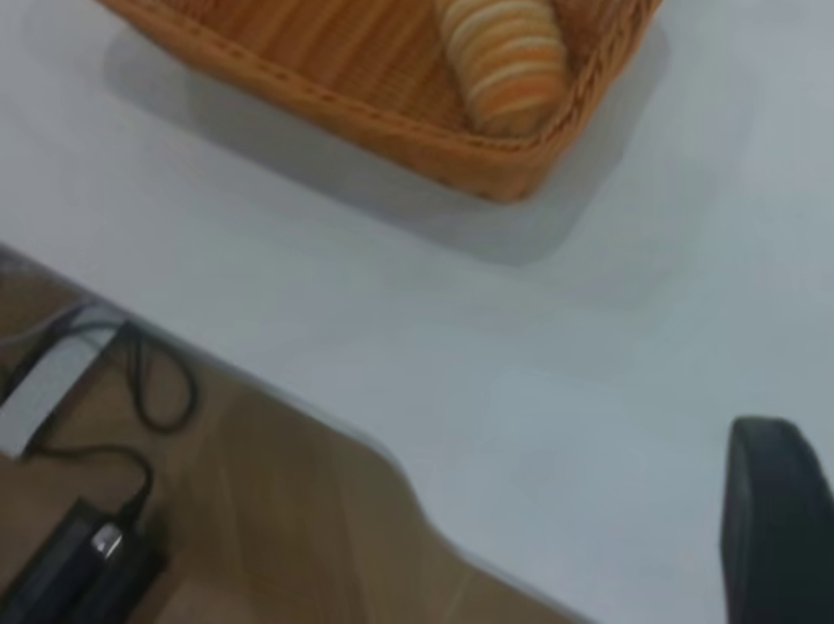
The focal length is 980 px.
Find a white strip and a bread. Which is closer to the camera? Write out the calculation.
White strip: pixel (41, 389), depth ≈ 138.4 cm
Bread: pixel (495, 38), depth ≈ 52.0 cm
Compare the depths: 52.0 < 138.4
Closer: bread
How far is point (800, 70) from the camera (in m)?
0.599
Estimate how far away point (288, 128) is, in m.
0.567
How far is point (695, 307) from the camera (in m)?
0.517
